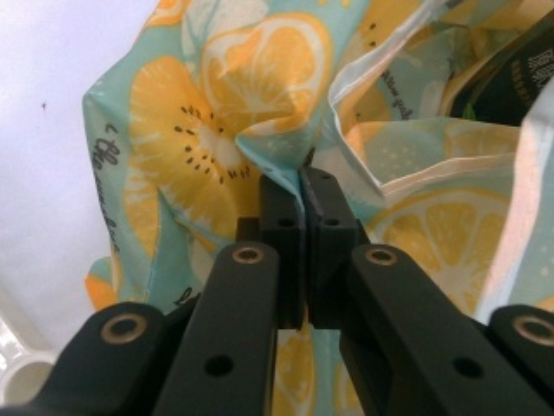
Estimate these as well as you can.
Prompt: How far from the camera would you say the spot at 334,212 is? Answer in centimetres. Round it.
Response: 9 cm or so.

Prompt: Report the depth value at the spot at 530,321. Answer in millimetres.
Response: About 62 mm.

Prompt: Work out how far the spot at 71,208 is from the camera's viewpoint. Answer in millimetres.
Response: About 136 mm.

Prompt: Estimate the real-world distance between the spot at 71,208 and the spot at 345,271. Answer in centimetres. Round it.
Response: It's about 11 cm.

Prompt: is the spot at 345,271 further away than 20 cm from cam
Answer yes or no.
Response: No.

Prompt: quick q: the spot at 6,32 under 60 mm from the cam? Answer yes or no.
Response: No.

